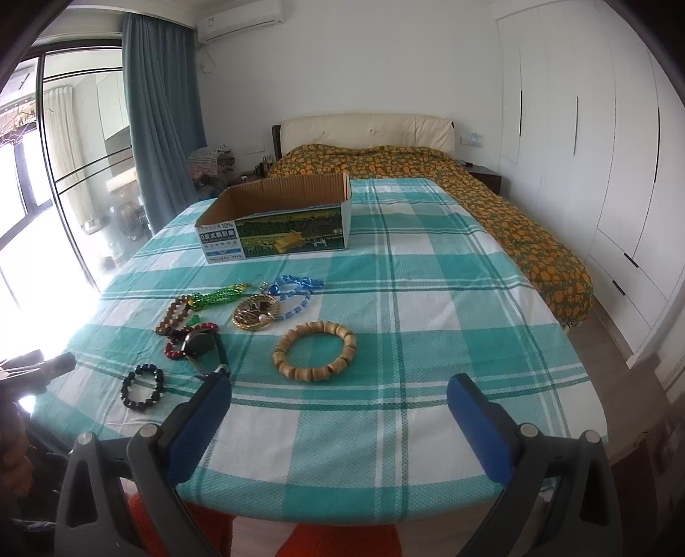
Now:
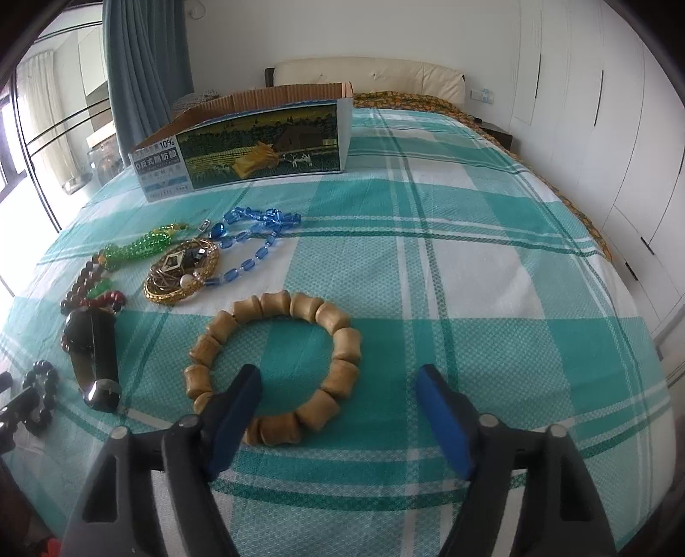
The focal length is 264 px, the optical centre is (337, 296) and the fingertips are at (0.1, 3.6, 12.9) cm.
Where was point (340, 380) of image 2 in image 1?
[347, 354]
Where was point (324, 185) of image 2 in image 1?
[335, 260]
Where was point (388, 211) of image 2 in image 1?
[373, 276]
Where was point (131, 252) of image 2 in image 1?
[213, 299]
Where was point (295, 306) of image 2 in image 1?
[326, 327]
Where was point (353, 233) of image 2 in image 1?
[353, 291]
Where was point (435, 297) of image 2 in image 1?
[394, 322]
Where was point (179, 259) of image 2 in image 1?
[257, 306]
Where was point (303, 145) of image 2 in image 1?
[320, 233]
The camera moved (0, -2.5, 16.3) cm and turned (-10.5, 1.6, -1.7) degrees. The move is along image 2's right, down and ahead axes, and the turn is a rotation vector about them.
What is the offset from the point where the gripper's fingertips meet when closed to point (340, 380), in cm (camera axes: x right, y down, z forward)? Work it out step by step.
Same point in image 1: (347, 354)
Lens distortion: small
Without the rotation = (347, 354) rotated by (10.5, -1.6, 1.7) degrees = (338, 305)
Disparity in y = 305 - 380 = -75 px
Pixels from centre = 305 - 296 = 9 px
Depth = (focal length × move down - pixels from centre × move ahead) / disparity = (264 × (-2.5) - 9 × 16.3) / (-75) = (-660 - 146.7) / (-75) = -806.7 / (-75) = 10.8 cm
Right of the camera ≈ 0.1 cm
Down from the camera ≈ 3.6 cm
From the fingertips = (right, down, depth) - fingertips = (0.1, 3.6, 10.8) - (0.1, 3.6, 12.9) = (0.0, 0.0, -2.1) cm
Would the fingertips close on that exact spot? yes
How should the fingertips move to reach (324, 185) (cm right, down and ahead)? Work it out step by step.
Same point in image 1: (335, 260)
Lens distortion: too large to triangulate
Depth by eye ≈ 25.1 cm
Right of the camera ≈ -1.4 cm
Down from the camera ≈ -11.2 cm
From the fingertips = (right, down, depth) - fingertips = (-1.4, -11.2, 25.1) - (0.1, 3.6, 12.9) = (-1.5, -14.8, 12.2) cm
Would the fingertips close on that exact spot? no
